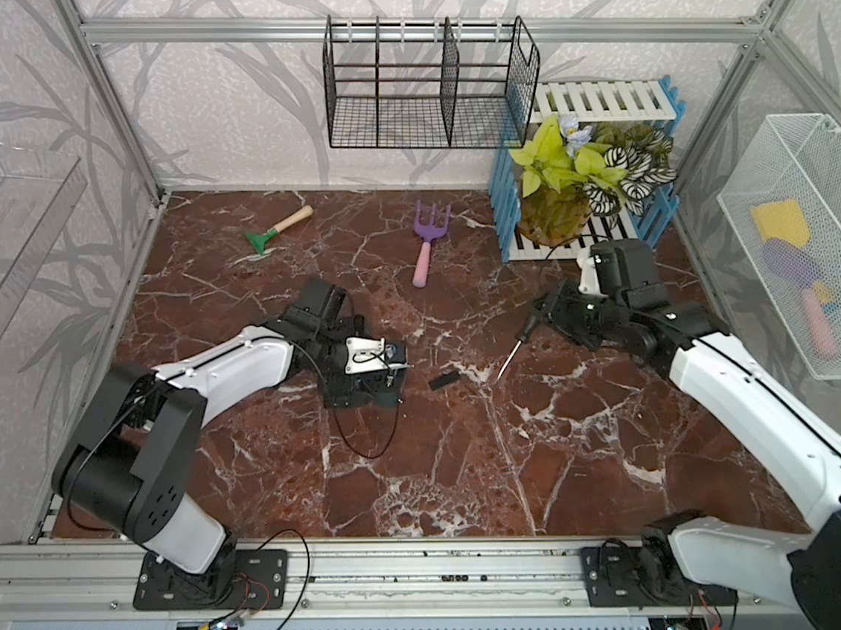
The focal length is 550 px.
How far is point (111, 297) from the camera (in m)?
1.106
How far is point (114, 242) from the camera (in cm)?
112.1
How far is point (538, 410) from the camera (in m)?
0.908
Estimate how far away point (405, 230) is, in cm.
116.0
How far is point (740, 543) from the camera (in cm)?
55.2
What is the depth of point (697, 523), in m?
0.646
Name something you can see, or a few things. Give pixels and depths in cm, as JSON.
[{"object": "yellow sponge", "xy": [787, 225], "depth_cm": 86.0}, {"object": "purple pink garden trowel", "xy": [782, 256], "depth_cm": 89.4}, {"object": "aluminium base rail", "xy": [62, 580], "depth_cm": 76.4}, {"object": "purple pink garden fork", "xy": [429, 231], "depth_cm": 115.5}, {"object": "glass vase with plants", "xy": [574, 175], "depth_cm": 92.2}, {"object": "green rake wooden handle", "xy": [257, 241], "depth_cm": 113.3}]
